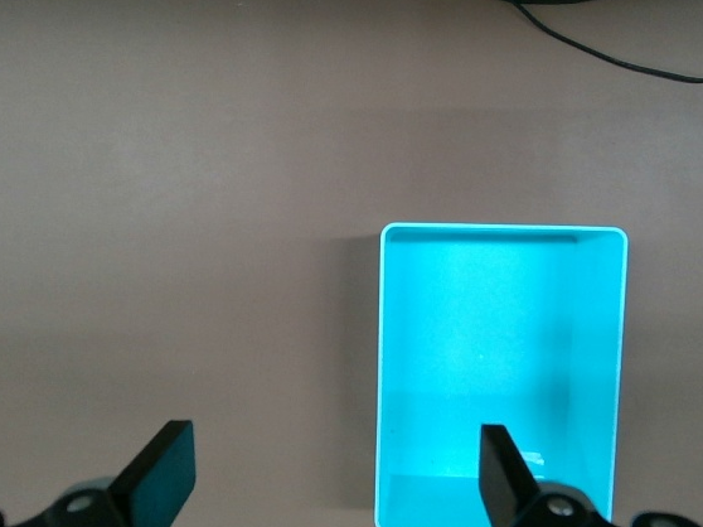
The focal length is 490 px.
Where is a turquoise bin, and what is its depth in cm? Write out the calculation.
Position in the image: (500, 317)
Edge pixels: (379, 378), (617, 383)
Span in the image = √((617 - 379)² + (383 - 378)²) = 238 px
Actual span ≈ 26.2 cm
Depth = focal length · actual span / span in the image = 490 · 26.2 / 238 = 53.9 cm
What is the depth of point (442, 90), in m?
0.568
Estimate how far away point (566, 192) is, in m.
0.571
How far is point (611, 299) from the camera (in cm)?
51.9
